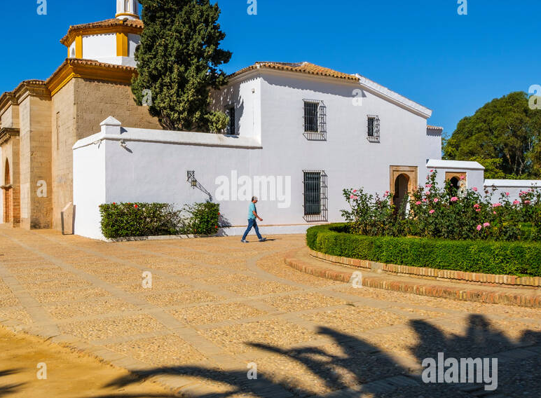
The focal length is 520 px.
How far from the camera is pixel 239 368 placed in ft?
14.2

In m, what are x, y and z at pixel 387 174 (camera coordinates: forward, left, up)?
(24.32, -5.40, 1.10)

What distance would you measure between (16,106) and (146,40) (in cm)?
1128

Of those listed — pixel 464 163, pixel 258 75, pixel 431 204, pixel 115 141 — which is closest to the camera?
pixel 431 204

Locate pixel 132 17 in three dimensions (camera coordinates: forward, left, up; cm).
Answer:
(2626, 694, 912)

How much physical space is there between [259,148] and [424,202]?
37.5ft

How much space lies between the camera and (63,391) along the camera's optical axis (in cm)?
387

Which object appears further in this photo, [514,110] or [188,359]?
[514,110]

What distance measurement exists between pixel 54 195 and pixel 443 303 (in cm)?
2074

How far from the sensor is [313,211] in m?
22.0

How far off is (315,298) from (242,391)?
3614 millimetres

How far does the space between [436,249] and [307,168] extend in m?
13.9

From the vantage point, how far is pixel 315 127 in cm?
2227

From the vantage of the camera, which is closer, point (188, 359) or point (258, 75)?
point (188, 359)

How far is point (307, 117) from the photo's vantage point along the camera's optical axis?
22088 mm

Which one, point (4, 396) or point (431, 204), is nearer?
point (4, 396)

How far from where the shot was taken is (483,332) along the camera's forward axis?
213 inches

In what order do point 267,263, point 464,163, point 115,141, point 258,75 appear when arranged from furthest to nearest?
point 464,163 → point 258,75 → point 115,141 → point 267,263

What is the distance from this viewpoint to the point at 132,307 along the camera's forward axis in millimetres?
6743

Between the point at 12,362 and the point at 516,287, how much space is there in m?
6.35

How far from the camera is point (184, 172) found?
18.6 meters

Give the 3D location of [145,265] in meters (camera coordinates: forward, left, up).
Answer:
(11.04, 2.70, -1.43)

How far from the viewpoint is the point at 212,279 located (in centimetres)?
899
